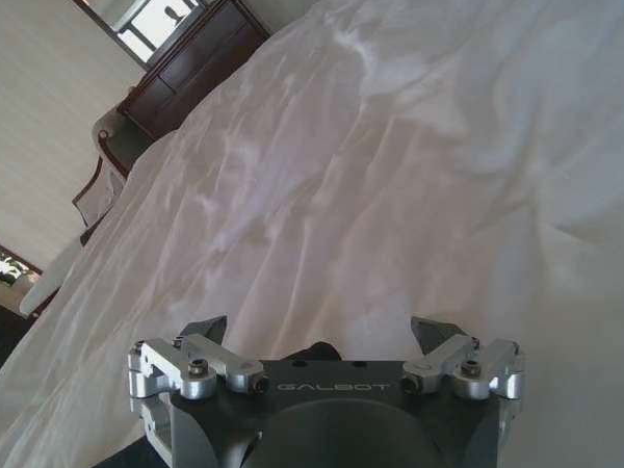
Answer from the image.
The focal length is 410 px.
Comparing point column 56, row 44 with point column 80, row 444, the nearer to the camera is point column 80, row 444.
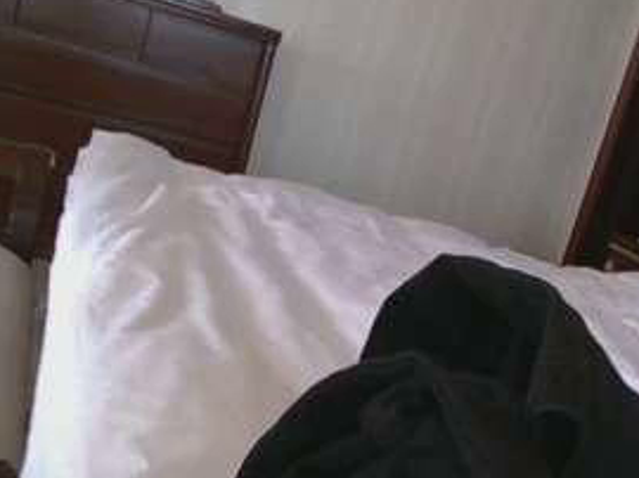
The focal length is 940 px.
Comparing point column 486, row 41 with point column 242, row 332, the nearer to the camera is point column 242, row 332.
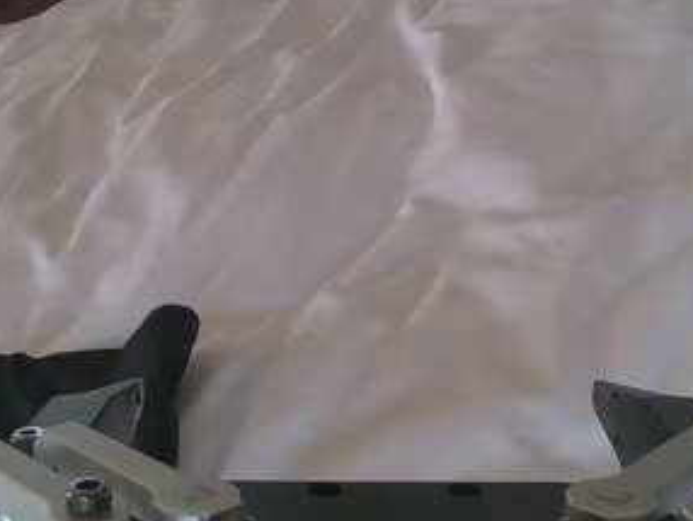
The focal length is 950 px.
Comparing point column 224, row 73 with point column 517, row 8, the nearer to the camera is point column 517, row 8.
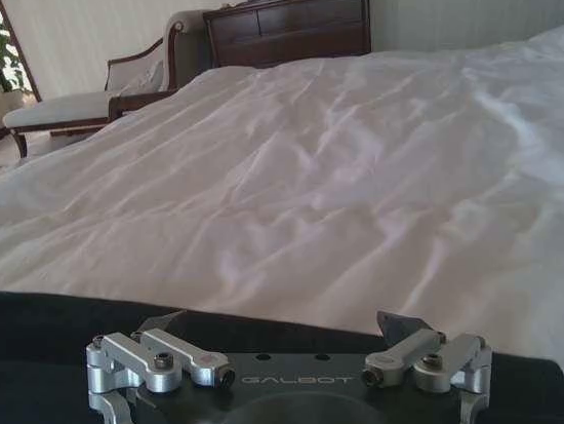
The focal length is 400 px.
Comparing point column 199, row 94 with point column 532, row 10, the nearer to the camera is point column 199, row 94.
